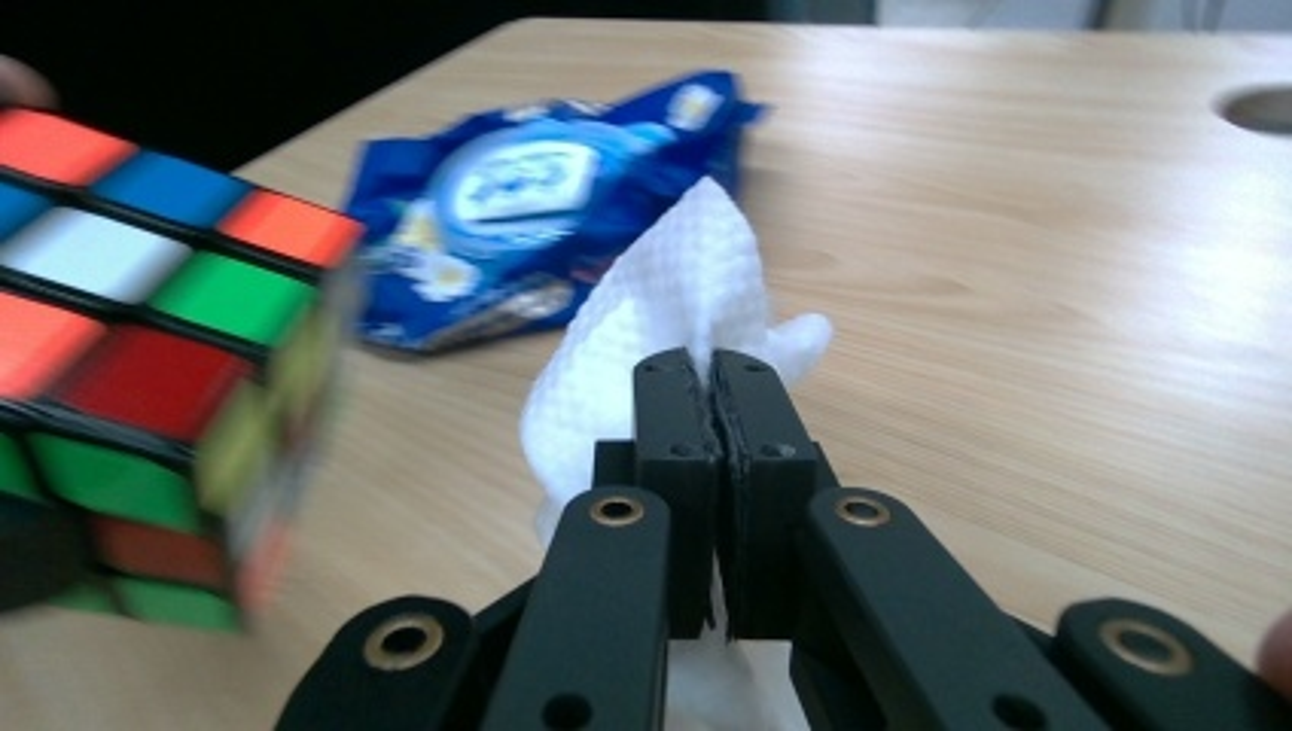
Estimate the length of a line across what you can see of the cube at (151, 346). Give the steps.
True size ≈ 7.2 cm
Edge pixels: (106, 610), (183, 162)
Size in pixels = √((183 - 106)² + (610 - 162)²) = 455 px
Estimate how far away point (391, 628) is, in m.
0.056
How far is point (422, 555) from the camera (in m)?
0.198
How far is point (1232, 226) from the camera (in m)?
0.234
